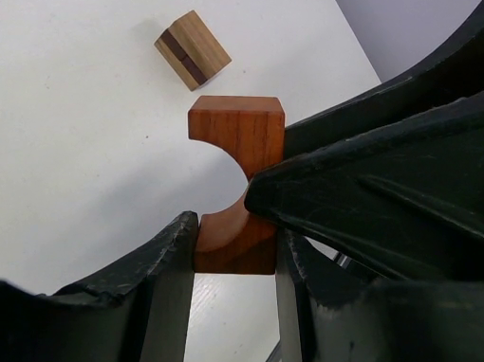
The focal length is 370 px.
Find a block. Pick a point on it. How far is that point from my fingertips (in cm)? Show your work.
Where the fingertips would meet: pixel (235, 224), depth ≈ 14.9 cm
Block: pixel (188, 45), depth ≈ 34.9 cm
Forward = object depth - fingertip depth = 34.9 - 14.9 = 20.0 cm
Right of the fingertips ≈ -5.2 cm
Down from the fingertips ≈ -14.5 cm
Straight-line distance = √(forward² + right² + down²) = √(20.0² + (-5.2)² + (-14.5)²) = 25.2 cm
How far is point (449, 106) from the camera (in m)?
0.10
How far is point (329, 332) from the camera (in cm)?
4.8
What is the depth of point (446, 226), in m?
0.10
